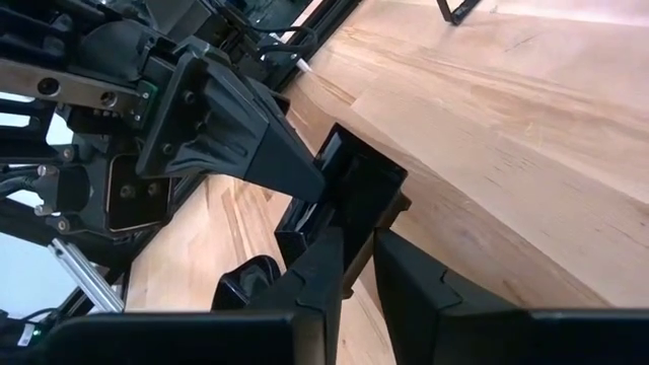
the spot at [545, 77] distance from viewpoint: 8.2 inches
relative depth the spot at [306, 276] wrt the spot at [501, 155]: -5.1 inches
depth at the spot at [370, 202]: 5.1 inches
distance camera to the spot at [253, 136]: 5.7 inches
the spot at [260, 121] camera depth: 5.6 inches
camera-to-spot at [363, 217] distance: 5.2 inches
